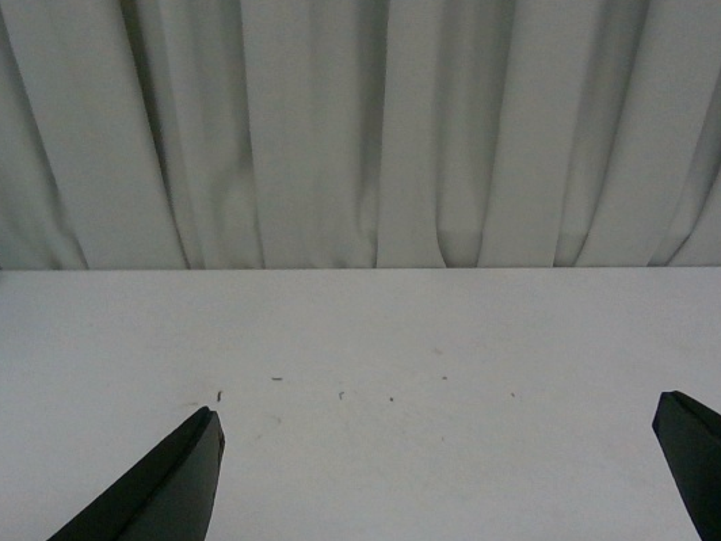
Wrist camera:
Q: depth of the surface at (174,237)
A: 63 cm
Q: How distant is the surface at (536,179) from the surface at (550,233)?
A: 7 cm
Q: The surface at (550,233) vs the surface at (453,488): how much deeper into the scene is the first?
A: 22 cm
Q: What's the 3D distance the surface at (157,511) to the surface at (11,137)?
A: 62 cm
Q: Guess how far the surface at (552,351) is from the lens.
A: 54 cm
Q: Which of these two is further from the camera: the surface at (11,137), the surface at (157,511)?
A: the surface at (11,137)
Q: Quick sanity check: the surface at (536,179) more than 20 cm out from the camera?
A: yep
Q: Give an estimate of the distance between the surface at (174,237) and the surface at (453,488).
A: 43 cm
